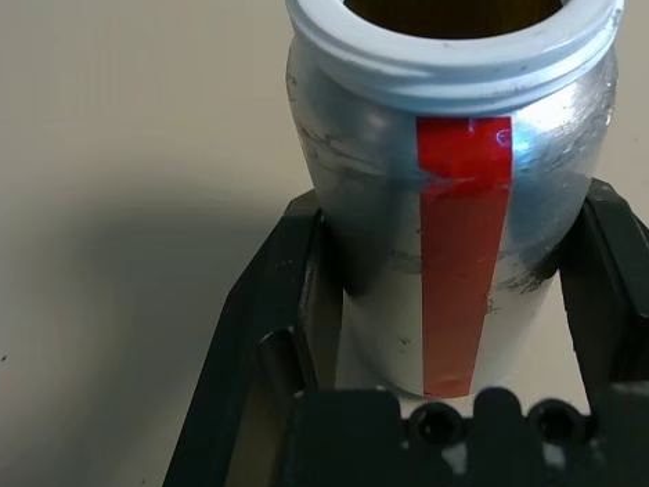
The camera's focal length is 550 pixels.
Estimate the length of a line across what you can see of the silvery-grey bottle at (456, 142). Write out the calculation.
Physical span ≈ 4.4 cm
Edge pixels: (300, 142), (601, 142)
Span in pixels = 601 − 300 = 301 px
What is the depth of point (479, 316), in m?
0.102
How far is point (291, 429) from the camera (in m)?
0.061
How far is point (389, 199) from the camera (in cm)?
7.7
